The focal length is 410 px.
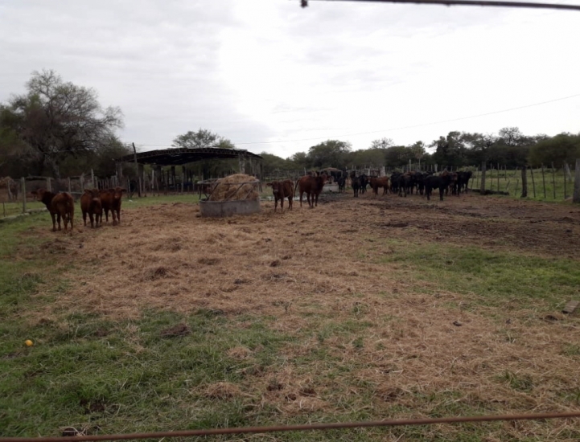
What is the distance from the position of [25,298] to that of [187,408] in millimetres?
4249

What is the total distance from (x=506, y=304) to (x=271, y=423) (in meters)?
3.78

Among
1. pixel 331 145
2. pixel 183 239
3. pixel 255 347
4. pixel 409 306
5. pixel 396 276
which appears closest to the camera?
pixel 255 347

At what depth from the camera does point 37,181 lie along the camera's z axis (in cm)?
3064

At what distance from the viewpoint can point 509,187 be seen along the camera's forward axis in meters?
26.2

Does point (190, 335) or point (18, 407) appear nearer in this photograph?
point (18, 407)

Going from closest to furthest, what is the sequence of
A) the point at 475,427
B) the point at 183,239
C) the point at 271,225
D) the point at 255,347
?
the point at 475,427, the point at 255,347, the point at 183,239, the point at 271,225

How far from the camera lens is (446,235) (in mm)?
10172

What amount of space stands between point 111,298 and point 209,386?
3094 millimetres

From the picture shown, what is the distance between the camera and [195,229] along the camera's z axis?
12.1 m

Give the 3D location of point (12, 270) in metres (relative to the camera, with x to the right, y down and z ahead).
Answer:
(-5.19, 0.93, 7.63)

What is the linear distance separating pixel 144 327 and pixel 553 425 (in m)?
4.09

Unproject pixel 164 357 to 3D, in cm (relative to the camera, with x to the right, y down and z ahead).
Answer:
(-126, 137, 409)

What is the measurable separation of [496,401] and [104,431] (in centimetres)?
301

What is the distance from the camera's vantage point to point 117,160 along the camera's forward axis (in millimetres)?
32688

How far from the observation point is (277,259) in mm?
7988

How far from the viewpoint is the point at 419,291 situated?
595 cm

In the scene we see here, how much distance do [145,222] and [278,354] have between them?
37.3ft

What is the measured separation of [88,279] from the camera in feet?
23.1

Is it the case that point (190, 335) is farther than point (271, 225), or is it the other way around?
point (271, 225)

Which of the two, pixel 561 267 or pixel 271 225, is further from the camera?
pixel 271 225

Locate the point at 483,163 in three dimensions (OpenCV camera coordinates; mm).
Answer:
(10934, -3244, 23000)

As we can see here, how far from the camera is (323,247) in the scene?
9.30 meters
